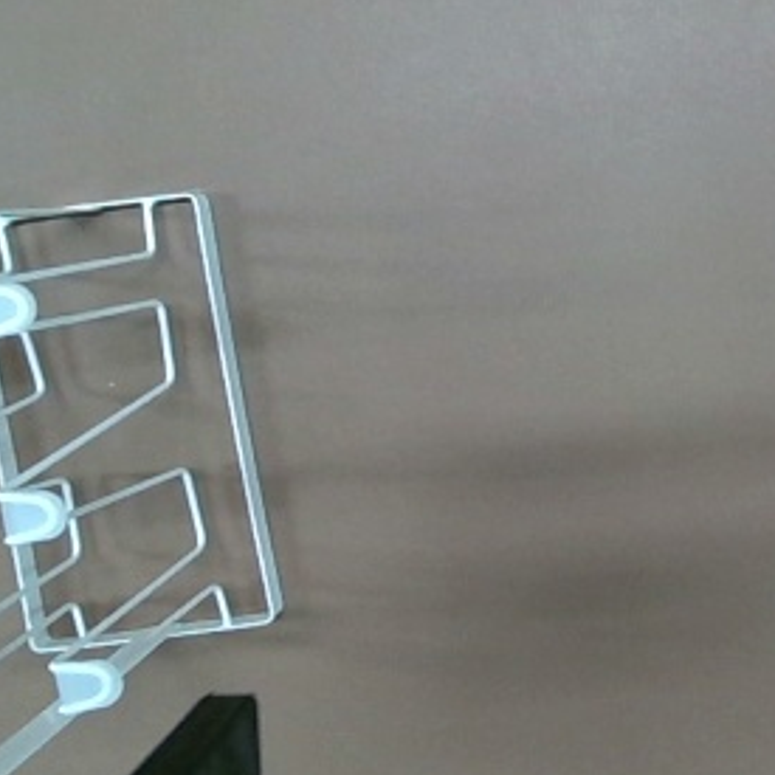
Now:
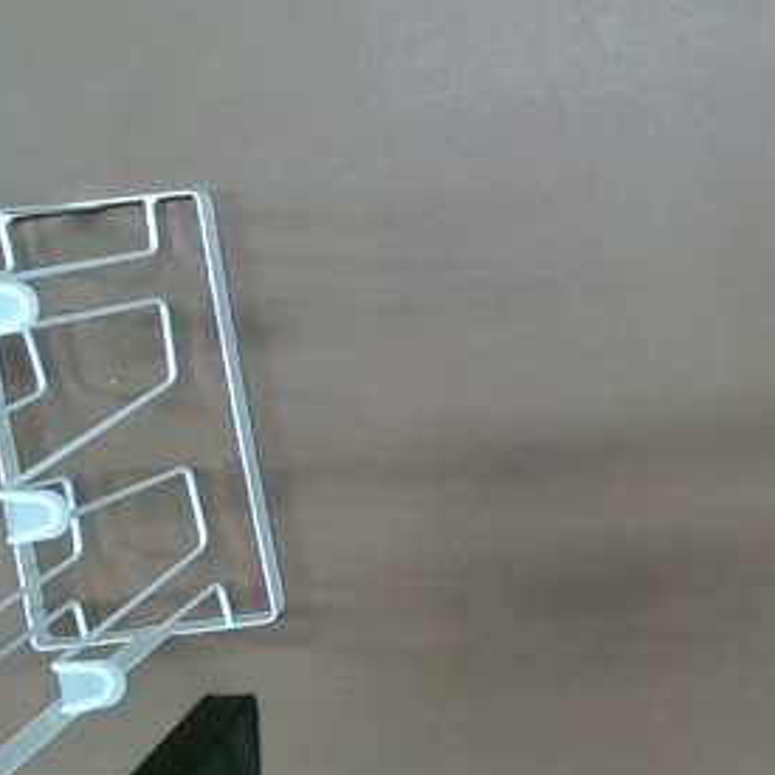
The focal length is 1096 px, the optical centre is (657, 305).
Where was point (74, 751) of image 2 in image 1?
[73, 751]
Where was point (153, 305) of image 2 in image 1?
[151, 308]
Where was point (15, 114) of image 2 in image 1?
[13, 117]
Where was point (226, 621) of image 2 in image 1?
[224, 622]
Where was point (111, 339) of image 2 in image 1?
[109, 341]
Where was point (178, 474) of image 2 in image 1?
[176, 476]
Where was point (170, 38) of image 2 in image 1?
[167, 41]
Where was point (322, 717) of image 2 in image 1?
[320, 718]
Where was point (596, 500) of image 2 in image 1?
[592, 500]
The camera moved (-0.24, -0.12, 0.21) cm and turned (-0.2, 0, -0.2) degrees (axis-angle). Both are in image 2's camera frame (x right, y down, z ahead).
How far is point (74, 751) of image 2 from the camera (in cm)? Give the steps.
In image 1: (73, 751)
Lens distortion: small
Without the rotation = (73, 751) rotated by (0.2, 0, 0.2) degrees = (72, 745)
Parallax in y = 745 - 751 = -6 px, too small to triangulate
Estimated depth ≈ 59.1 cm
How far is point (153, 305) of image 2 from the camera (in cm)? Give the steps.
In image 1: (151, 308)
Lens distortion: small
Without the rotation = (151, 308) rotated by (0.2, 0, 0.2) degrees = (151, 302)
Parallax in y = 302 - 305 = -3 px, too small to triangulate
Estimated depth ≈ 55.8 cm
